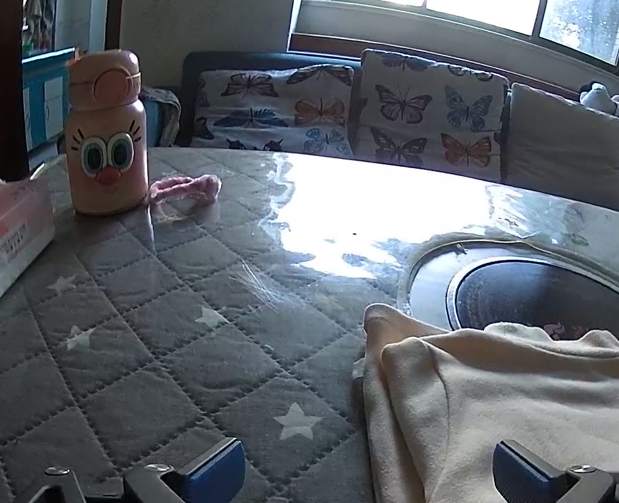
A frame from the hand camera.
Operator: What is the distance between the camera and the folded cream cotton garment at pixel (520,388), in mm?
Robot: 229
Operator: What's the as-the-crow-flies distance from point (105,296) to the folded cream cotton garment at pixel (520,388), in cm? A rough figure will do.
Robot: 28
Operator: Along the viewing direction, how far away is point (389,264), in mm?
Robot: 367
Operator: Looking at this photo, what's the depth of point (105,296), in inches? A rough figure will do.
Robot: 12
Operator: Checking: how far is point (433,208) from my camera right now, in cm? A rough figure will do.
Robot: 50
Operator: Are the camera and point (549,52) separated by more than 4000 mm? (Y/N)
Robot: N
